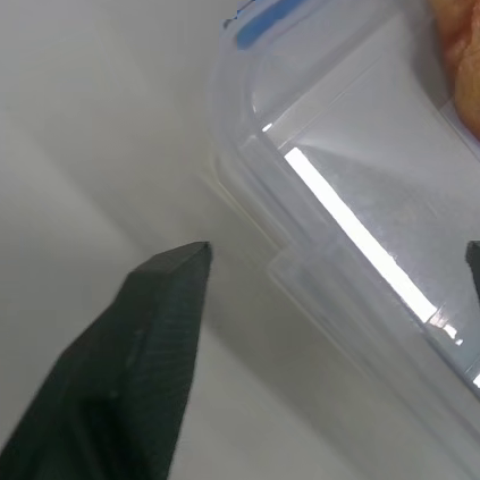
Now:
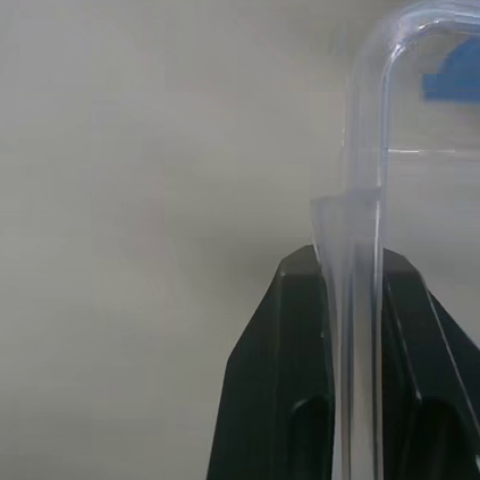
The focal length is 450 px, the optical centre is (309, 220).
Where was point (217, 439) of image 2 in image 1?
on the gripper
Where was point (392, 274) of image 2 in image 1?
on the gripper
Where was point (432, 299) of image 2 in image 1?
on the gripper
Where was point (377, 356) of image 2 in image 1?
on the gripper
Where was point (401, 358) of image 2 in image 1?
on the gripper
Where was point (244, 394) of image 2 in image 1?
on the gripper
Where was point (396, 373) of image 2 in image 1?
on the gripper
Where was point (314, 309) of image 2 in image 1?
on the gripper
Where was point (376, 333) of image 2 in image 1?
on the gripper
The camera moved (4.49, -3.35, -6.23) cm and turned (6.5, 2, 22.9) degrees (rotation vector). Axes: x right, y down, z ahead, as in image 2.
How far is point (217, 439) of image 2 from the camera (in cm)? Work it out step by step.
Same point in image 1: it moves with the camera, so can't triangulate
Depth ≈ 5.8 cm
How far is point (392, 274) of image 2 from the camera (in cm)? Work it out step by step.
Same point in image 1: it moves with the camera, so can't triangulate
Depth ≈ 7.9 cm
